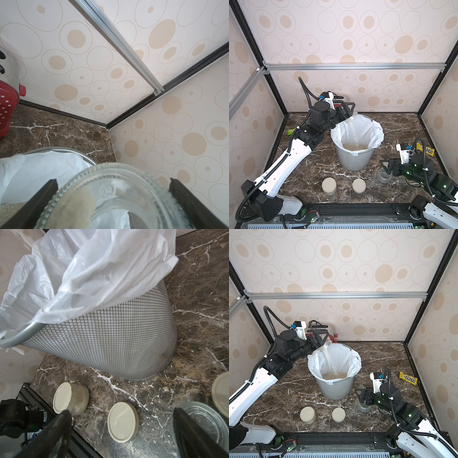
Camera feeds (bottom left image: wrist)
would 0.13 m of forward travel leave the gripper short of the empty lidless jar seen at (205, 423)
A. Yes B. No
B. No

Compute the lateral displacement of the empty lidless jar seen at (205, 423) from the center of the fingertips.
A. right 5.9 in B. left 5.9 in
A. right 5.9 in

